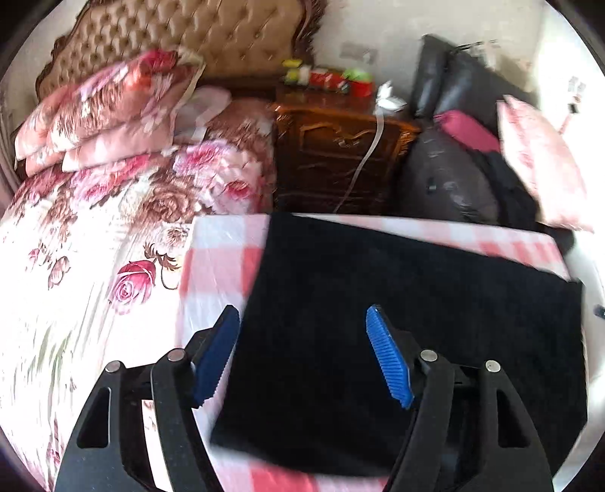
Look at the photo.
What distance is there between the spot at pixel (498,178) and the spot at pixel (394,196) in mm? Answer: 548 mm
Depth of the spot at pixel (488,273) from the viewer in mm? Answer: 261 mm
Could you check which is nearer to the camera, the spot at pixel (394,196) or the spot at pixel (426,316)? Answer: the spot at pixel (426,316)
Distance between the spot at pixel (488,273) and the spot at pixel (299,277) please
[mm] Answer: 271 mm
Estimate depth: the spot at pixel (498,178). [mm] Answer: 560 mm
